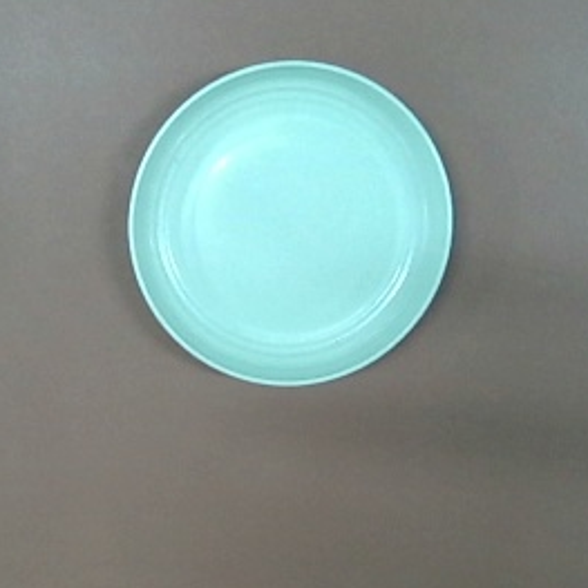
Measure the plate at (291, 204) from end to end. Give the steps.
True span ≈ 20.1 cm
Edge pixels: (175, 338), (406, 107)
Span in the image = sqrt((406 - 175)^2 + (338 - 107)^2) = 327 px
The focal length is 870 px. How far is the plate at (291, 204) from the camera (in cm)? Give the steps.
Distance = focal length * true span / span in the image = 870 * 20.1 / 327 = 53.5 cm
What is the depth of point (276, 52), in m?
0.537
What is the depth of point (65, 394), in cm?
59.5
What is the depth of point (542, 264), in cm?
56.3
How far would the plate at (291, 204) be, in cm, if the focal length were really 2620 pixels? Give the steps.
Distance = focal length * true span / span in the image = 2620 * 20.1 / 327 = 161.0 cm
